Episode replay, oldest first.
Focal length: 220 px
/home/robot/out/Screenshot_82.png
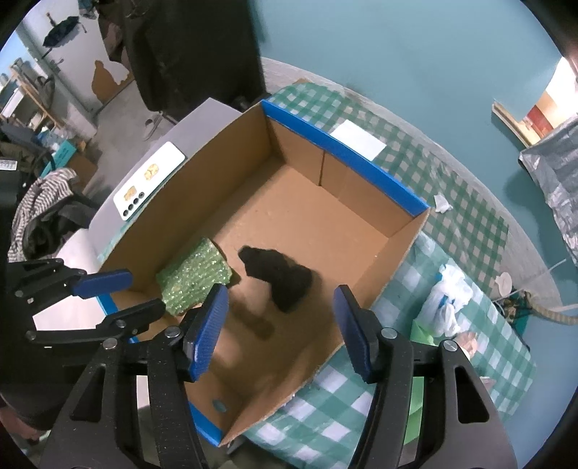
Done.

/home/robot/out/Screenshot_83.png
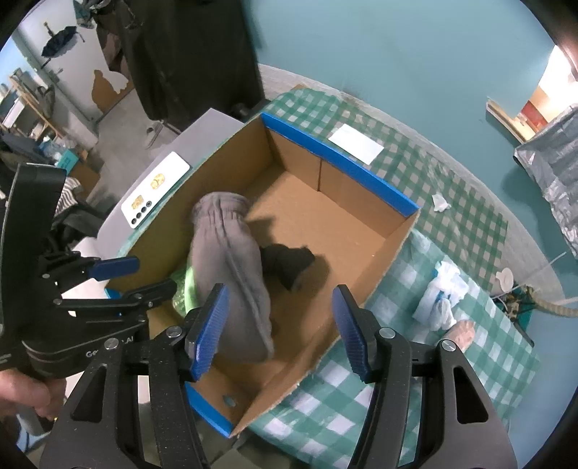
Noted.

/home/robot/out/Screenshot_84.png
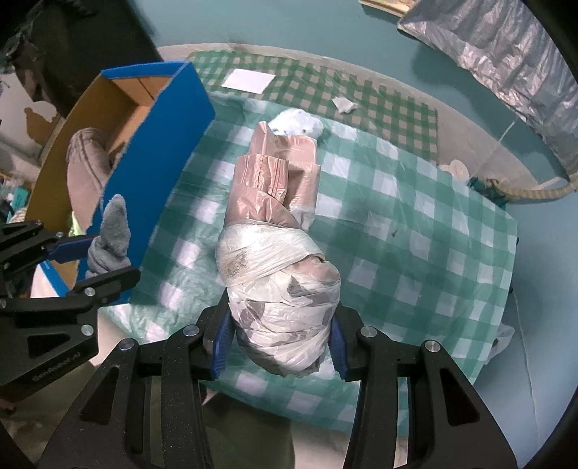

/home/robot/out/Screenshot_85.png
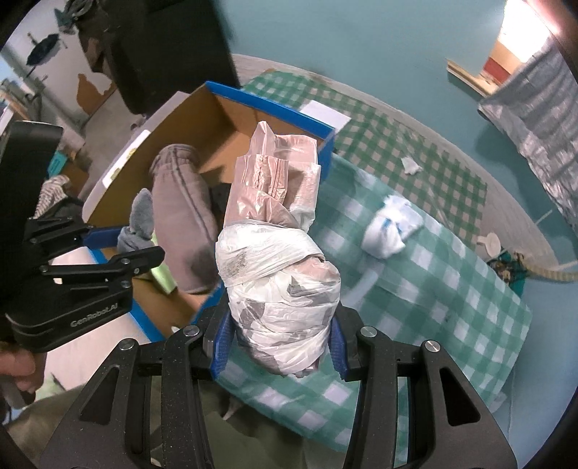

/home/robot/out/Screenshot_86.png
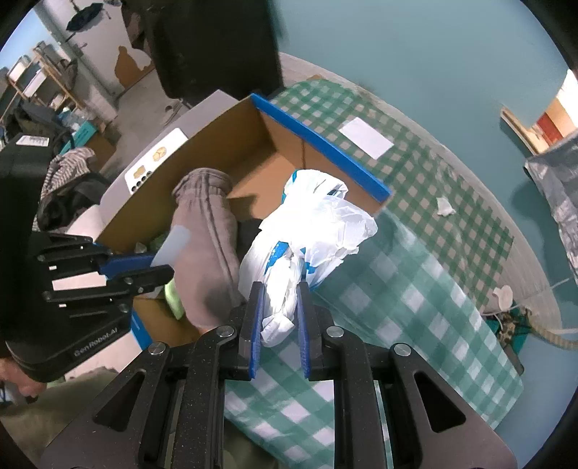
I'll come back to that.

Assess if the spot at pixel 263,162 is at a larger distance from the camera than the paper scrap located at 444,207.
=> no
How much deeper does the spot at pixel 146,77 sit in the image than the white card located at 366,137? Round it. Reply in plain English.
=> From the camera, the spot at pixel 146,77 is more distant than the white card located at 366,137 by 108 centimetres.
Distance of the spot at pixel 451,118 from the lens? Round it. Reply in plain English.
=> The distance from the camera to the spot at pixel 451,118 comes out to 51 centimetres.
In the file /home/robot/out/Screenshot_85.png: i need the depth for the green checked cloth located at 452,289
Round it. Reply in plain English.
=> The distance between the lens and the green checked cloth located at 452,289 is 26 centimetres.
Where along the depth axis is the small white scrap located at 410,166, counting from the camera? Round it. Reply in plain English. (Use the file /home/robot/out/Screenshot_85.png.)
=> Measured from the camera, the small white scrap located at 410,166 is 67 centimetres away.
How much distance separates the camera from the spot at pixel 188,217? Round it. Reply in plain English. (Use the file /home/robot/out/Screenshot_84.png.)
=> The spot at pixel 188,217 has a depth from the camera of 27 centimetres.
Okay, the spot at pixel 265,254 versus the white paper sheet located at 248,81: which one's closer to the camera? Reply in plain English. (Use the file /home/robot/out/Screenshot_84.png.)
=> Comparing the spot at pixel 265,254 and the white paper sheet located at 248,81, the smaller distance from the camera belongs to the spot at pixel 265,254.
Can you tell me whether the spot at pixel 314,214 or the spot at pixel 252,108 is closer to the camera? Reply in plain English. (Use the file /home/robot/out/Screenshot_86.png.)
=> Looking at the spot at pixel 314,214 and the spot at pixel 252,108, what sits nearer the lens is the spot at pixel 314,214.
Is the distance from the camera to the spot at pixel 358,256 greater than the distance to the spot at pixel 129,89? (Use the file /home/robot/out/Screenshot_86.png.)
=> no
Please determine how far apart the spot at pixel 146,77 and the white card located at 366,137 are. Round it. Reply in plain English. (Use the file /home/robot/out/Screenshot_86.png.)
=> The spot at pixel 146,77 and the white card located at 366,137 sit about 267 centimetres from each other.
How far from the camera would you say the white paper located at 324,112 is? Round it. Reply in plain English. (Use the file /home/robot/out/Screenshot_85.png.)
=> The white paper located at 324,112 appears at a camera distance of 79 centimetres.
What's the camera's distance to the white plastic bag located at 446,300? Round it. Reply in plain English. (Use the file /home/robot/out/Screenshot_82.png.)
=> The distance from the camera to the white plastic bag located at 446,300 is 22 centimetres.
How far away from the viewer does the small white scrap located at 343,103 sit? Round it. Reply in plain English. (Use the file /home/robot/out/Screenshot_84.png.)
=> The estimated depth of the small white scrap located at 343,103 from the camera is 65 centimetres.
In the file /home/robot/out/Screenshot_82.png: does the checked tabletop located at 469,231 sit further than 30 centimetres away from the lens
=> yes
